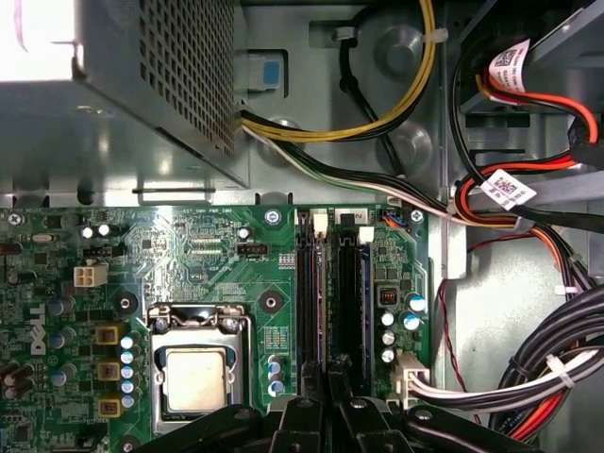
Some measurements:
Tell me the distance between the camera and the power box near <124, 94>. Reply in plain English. The depth is 6.1cm.
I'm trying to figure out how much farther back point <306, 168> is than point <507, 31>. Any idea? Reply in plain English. Something like 5.5cm.
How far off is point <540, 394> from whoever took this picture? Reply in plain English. The camera is 13.5cm from point <540, 394>.
